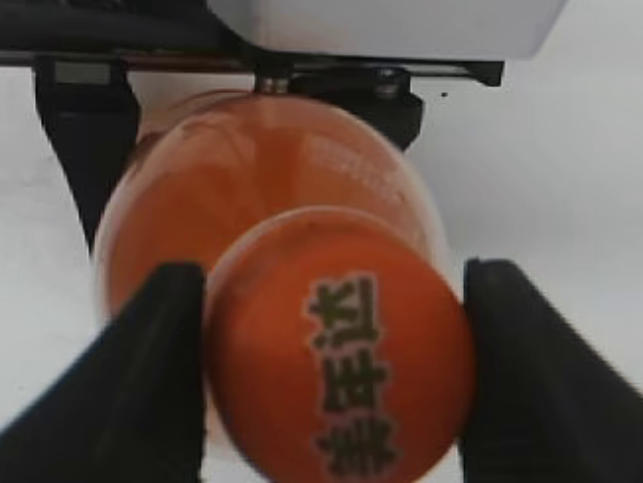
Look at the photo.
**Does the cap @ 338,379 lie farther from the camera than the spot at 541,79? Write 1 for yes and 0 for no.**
0

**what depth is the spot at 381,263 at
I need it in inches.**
4.1

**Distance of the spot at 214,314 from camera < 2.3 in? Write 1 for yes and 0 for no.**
0

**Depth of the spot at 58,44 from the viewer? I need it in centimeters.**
21.8

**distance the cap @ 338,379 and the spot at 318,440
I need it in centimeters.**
0.7

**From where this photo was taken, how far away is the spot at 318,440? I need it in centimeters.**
10.4

